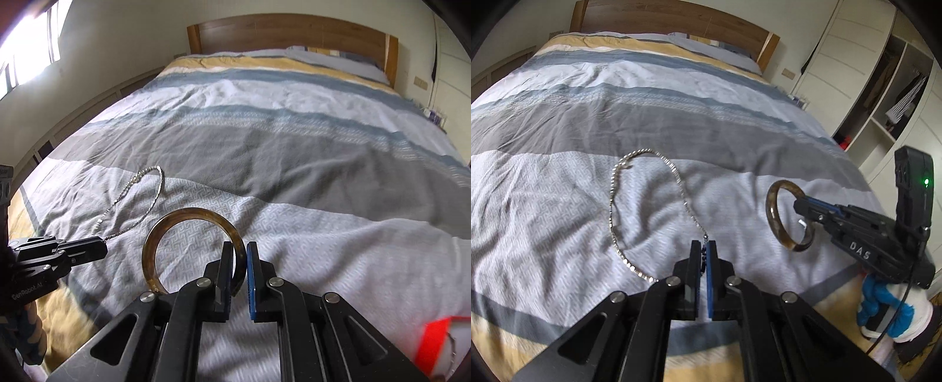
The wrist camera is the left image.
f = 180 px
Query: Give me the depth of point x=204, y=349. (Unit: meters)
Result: Point x=204, y=349 lies at roughly 0.100m from the camera.
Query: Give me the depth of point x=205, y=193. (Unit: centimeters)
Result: From the lens, point x=205, y=193 is about 20.8cm away.
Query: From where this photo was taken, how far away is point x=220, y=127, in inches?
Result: From the lens, point x=220, y=127 is about 12.5in away.
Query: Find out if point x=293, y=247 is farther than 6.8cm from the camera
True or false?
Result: true
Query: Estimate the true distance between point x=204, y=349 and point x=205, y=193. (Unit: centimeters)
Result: The direct distance between point x=204, y=349 and point x=205, y=193 works out to 16.2cm.
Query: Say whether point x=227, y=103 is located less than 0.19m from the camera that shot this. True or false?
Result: false
